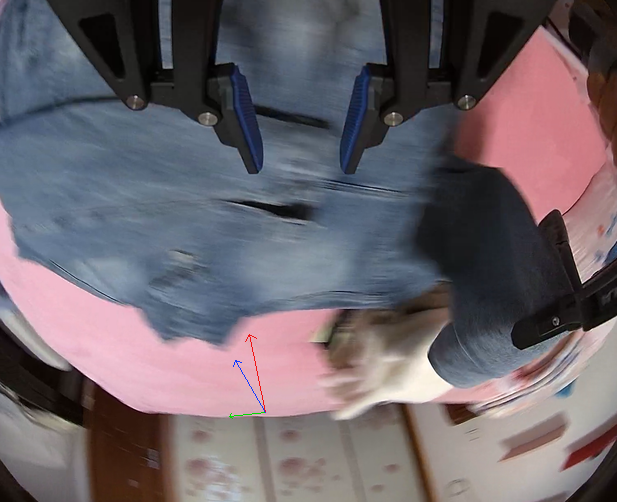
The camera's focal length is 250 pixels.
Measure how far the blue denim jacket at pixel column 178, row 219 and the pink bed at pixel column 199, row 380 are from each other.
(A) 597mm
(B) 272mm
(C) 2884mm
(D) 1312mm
A
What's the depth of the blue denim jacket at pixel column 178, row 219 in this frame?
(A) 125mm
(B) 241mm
B
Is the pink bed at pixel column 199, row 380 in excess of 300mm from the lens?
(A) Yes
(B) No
A
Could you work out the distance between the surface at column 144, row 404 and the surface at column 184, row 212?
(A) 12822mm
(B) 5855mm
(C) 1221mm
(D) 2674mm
C
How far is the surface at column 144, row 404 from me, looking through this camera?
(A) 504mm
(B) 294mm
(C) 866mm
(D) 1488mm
C
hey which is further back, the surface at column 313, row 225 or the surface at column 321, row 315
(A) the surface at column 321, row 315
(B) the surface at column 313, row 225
A
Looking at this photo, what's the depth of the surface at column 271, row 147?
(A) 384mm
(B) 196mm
B
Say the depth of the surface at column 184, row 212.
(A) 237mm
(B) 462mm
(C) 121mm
A
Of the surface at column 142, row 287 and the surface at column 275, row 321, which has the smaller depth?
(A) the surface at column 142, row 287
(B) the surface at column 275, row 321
A
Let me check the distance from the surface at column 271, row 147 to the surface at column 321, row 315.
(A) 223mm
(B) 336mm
B
